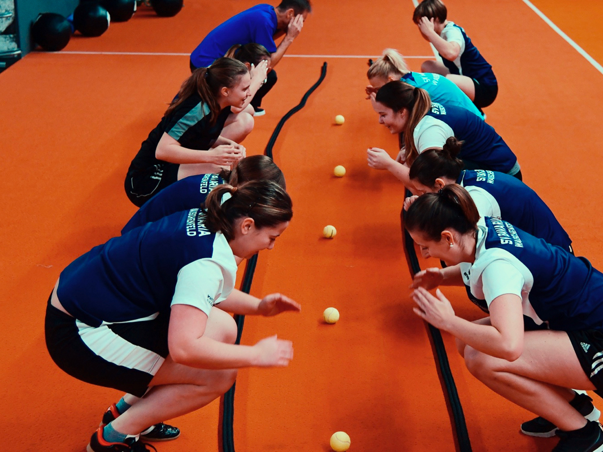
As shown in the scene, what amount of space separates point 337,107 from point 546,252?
4.09 meters

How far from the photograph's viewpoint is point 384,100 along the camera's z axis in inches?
143

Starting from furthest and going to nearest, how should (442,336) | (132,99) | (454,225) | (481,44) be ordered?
(481,44) → (132,99) → (442,336) → (454,225)

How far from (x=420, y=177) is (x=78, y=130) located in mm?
3706

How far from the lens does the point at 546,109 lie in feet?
19.5

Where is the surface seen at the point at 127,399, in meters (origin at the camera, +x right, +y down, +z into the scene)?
(-0.71, 0.71, 2.59)

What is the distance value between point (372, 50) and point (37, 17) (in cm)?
415

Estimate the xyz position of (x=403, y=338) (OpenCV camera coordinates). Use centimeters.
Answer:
(54, 59, 323)

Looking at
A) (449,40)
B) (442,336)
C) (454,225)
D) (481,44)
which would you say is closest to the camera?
(454,225)

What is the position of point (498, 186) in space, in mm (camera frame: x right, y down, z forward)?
(971, -194, 3002)

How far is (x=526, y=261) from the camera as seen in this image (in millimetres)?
2238

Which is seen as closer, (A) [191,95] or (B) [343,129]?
(A) [191,95]

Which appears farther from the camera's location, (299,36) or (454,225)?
(299,36)

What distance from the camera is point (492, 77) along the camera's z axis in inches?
207

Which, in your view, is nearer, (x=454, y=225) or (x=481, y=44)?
(x=454, y=225)

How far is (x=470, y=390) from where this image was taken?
114 inches

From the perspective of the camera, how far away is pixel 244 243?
2.22 metres

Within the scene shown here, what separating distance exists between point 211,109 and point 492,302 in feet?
7.19

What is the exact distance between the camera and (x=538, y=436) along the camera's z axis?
2.64m

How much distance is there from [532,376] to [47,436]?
6.65ft

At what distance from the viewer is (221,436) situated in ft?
8.76

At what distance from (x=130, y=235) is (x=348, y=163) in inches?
119

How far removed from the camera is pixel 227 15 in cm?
924
